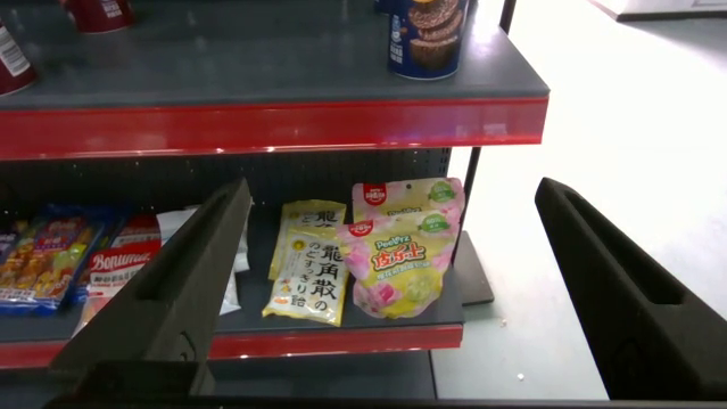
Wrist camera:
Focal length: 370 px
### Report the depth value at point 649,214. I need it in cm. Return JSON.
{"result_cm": 160}

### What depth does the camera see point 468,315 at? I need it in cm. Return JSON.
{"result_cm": 127}

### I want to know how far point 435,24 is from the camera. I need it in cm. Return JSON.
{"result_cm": 30}

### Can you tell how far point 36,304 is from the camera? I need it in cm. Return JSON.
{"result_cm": 63}

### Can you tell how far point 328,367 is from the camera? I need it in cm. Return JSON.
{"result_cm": 98}

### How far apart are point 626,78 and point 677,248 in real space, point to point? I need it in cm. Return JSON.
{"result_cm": 134}

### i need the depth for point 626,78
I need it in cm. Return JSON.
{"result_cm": 233}

